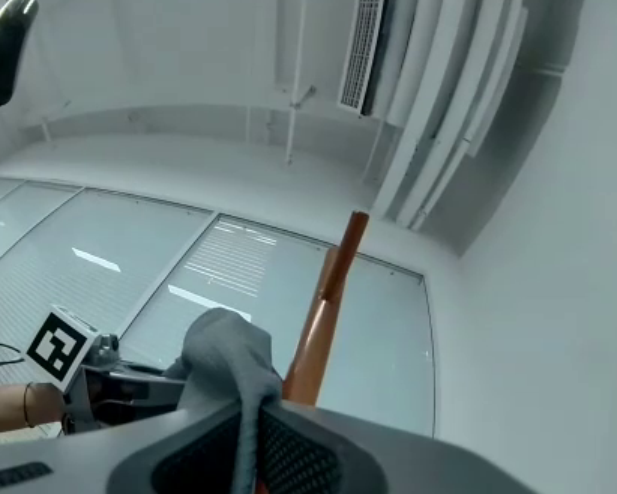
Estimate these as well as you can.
> The spot at (409,377) nearer to the lens than the spot at (111,225)?
yes
> The spot at (69,213) nearer to the lens than the spot at (183,128)?
yes
> The spot at (430,311) nearer to the lens than the spot at (162,162)?
yes
